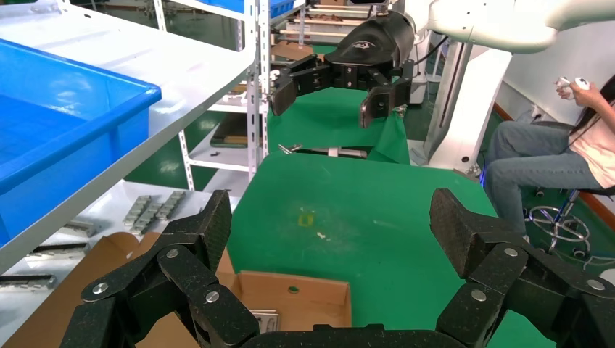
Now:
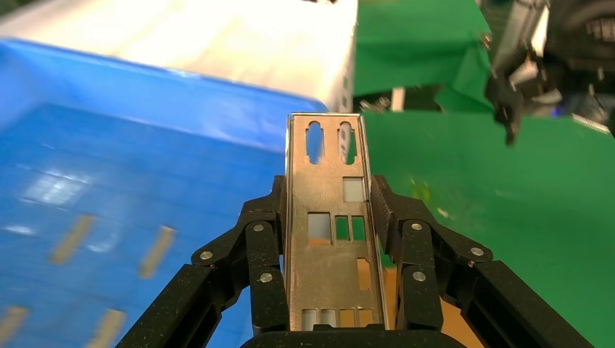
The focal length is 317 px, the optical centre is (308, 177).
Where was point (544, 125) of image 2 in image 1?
[427, 173]
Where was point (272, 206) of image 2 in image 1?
on the gripper
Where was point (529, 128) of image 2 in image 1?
[414, 174]
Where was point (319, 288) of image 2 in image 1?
out of view
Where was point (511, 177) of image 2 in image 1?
[389, 209]
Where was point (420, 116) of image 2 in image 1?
[325, 161]
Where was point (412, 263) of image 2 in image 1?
on the gripper
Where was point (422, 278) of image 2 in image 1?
on the gripper
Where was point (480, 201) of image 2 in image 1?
[357, 227]
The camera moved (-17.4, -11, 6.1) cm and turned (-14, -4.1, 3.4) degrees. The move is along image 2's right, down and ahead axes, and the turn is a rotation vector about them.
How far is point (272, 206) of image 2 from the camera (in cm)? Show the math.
Same point in image 1: it moves with the camera, so can't triangulate
Estimated depth ≈ 13.6 cm
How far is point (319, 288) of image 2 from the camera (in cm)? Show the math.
Same point in image 1: out of view, so can't triangulate
Estimated depth ≈ 14.2 cm
